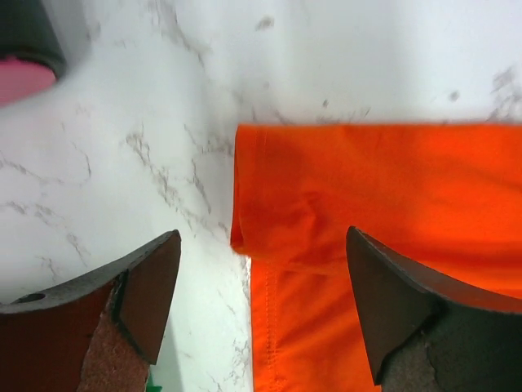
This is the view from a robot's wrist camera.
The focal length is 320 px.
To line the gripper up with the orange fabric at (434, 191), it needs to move 109 mm to the right.
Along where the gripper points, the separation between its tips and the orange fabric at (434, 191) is 51 mm.
